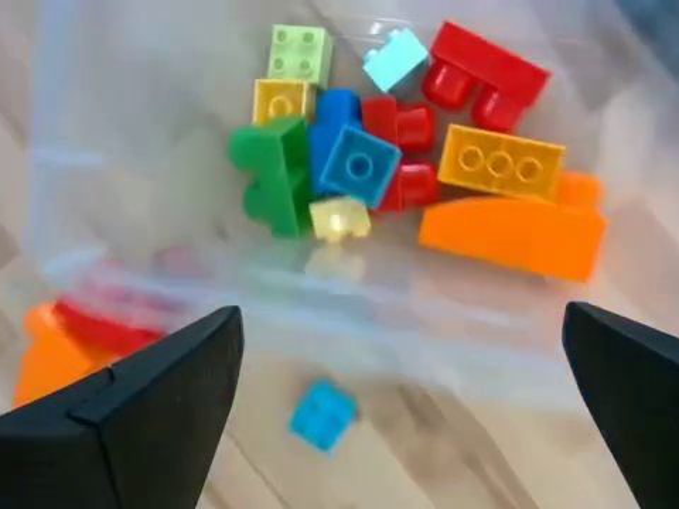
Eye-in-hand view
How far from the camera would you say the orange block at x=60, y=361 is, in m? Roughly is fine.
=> 0.30 m
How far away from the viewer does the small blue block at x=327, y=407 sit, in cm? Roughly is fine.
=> 29 cm
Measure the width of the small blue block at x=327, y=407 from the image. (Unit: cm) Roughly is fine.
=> 3 cm
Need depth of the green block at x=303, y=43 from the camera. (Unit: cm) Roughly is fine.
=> 27 cm
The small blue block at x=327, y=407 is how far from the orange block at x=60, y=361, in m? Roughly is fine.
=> 0.18 m
